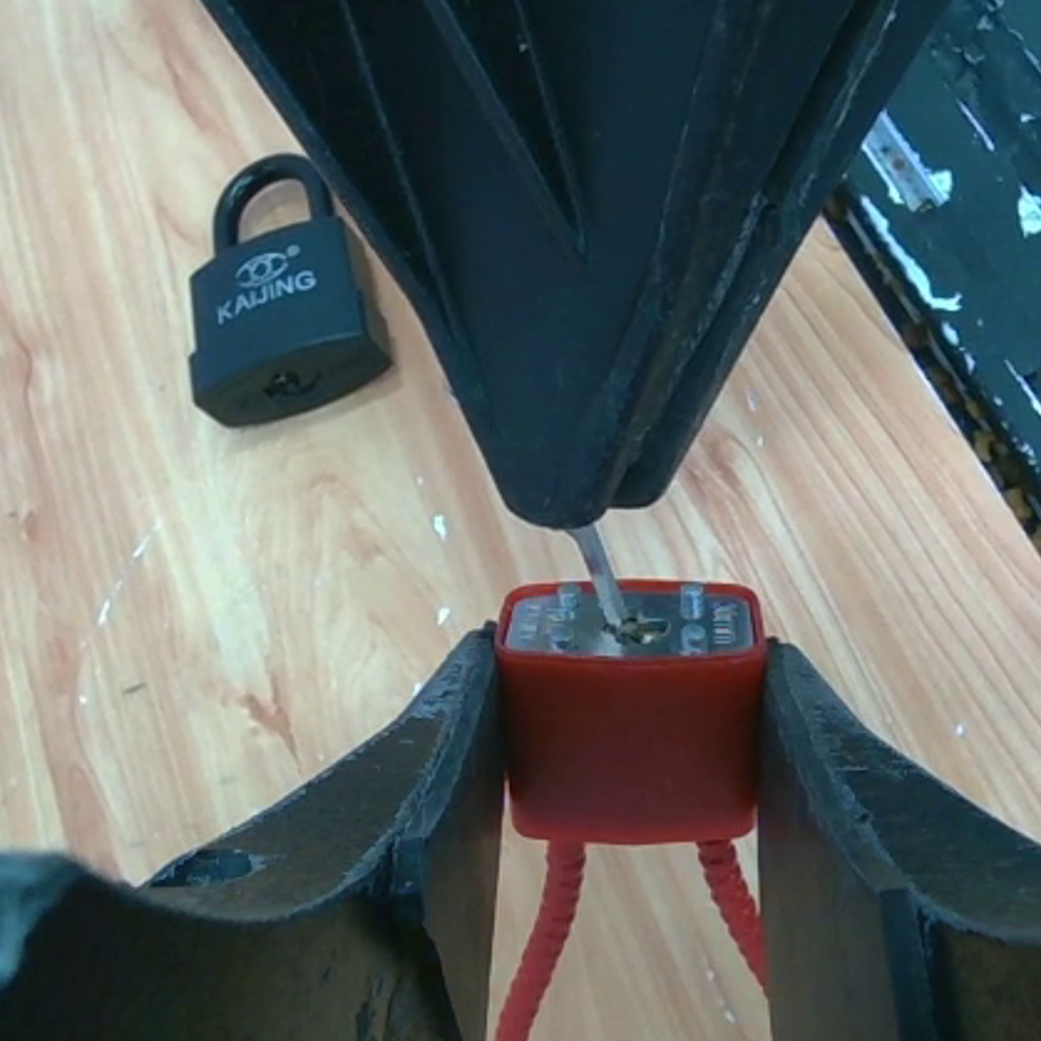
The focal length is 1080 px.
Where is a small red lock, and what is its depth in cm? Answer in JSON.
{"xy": [634, 699], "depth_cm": 13.0}
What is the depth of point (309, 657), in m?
0.303
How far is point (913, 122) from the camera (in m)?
0.311
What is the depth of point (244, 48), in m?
0.098
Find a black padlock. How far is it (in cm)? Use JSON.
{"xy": [291, 339], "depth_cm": 30.3}
